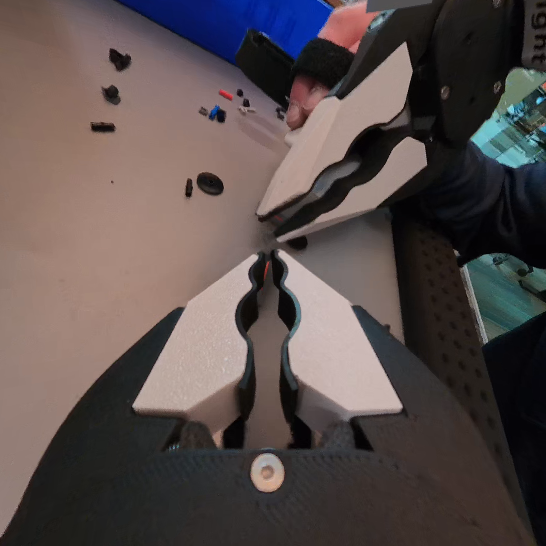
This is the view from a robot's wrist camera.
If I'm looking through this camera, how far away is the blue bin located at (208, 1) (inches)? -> 12.2 inches
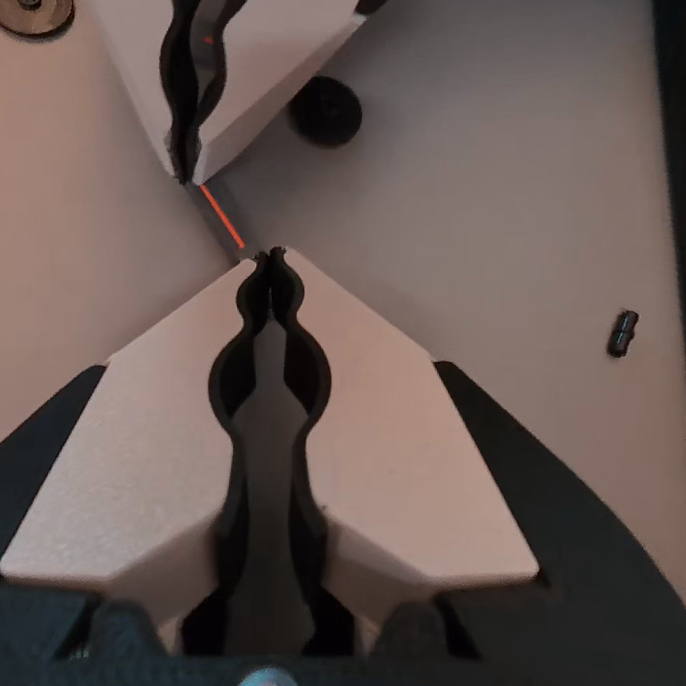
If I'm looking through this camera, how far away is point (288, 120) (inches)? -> 6.7 inches
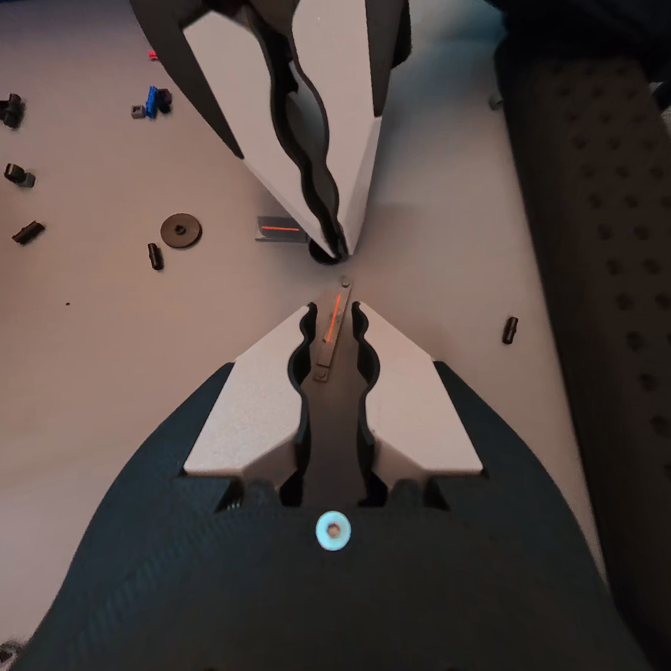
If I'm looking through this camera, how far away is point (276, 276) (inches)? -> 6.8 inches
